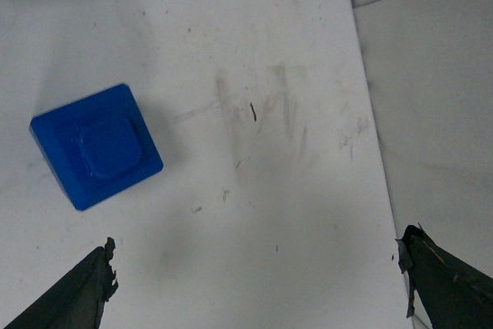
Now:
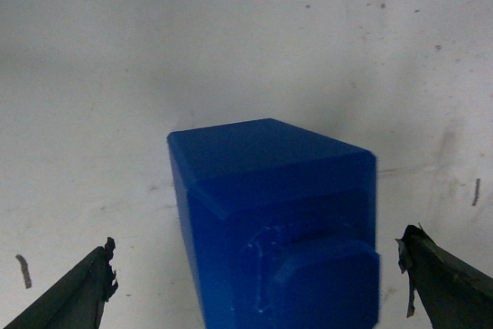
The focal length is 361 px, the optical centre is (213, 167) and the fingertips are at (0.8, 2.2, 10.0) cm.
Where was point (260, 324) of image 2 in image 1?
[94, 182]
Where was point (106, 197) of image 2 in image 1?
out of view
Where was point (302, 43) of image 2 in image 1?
[100, 47]
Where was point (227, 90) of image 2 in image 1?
[61, 87]
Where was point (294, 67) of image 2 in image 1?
[100, 62]
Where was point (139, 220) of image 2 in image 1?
[28, 191]
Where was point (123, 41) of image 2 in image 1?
out of view
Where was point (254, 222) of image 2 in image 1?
[69, 128]
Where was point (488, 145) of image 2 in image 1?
[247, 81]
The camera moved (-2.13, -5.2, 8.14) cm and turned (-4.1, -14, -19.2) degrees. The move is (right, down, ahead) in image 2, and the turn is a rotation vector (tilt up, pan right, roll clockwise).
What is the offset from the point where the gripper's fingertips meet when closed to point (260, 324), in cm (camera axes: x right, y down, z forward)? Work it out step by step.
In image 1: (94, 182)
Lens distortion: small
With the camera's turn undone = (94, 182) rotated by (4.1, 14, 19.2) degrees = (190, 133)
Parallax in y = 133 - 324 = -191 px
Pixels from centre = 133 - 167 = -34 px
Depth = (focal length * move down - pixels from centre * move ahead) / parallax = (361 * (-5.2) - (-34) * 8.14) / (-191) = (-1877.2 - (-276.76)) / (-191) = -1600.44 / (-191) = 8.4 cm
Right of the camera = (x - centre x) * depth / focal length = (260 - 213) * 8.4 / 361 = 1.1 cm
Down from the camera = (y - centre y) * depth / focal length = (324 - 167) * 8.4 / 361 = 3.7 cm
Offset = (right, down, depth) - fingertips = (1.1, 3.7, 8.4) - (0.8, 2.2, 10.0) = (0.3, 1.5, -1.6) cm
Would closing now pinch that exact spot? yes
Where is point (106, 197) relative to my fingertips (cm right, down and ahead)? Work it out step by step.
In image 1: out of view, so can't triangulate
Depth by eye: about 14.5 cm
Right of the camera = (x - centre x) * depth / focal length = (106 - 213) * 14.5 / 361 = -4.3 cm
Down from the camera = (y - centre y) * depth / focal length = (197 - 167) * 14.5 / 361 = 1.2 cm
Offset = (right, down, depth) - fingertips = (-4.3, 1.2, 14.5) - (0.8, 2.2, 10.0) = (-5.1, -1.0, 4.5) cm
Would closing now pinch that exact spot? no
